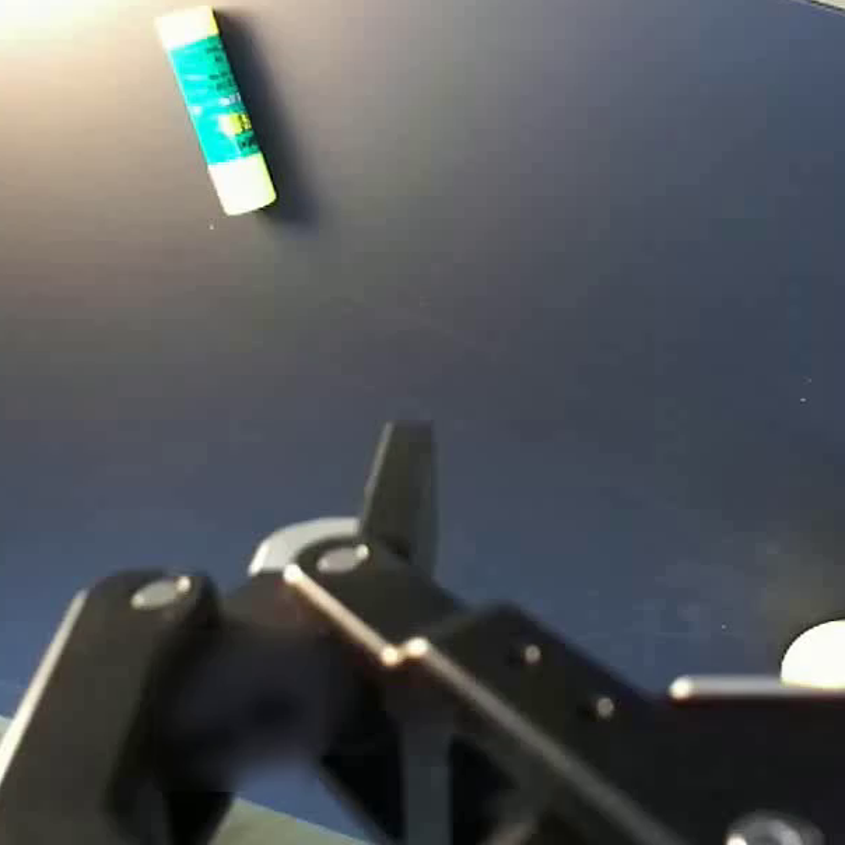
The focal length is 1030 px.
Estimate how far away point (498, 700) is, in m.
0.085
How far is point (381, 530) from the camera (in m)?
0.125
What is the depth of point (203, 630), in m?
0.104
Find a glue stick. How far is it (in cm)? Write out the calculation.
Position in the image: (188, 28)
Edge pixels: (182, 11), (250, 209)
Size in the image = √((250 - 182)² + (209 - 11)²) = 209 px
Physical size ≈ 11.4 cm
Depth = focal length · physical size / size in the image = 1030 · 11.4 / 209 = 56.2 cm
